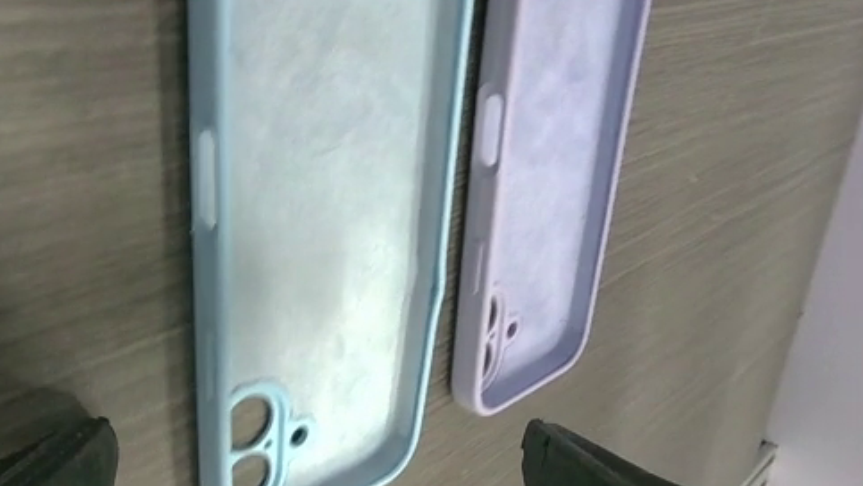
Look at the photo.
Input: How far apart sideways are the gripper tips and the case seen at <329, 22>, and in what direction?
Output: 0.3 centimeters to the right
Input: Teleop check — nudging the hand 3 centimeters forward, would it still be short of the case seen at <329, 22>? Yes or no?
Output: Yes
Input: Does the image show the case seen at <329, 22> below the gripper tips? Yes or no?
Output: No
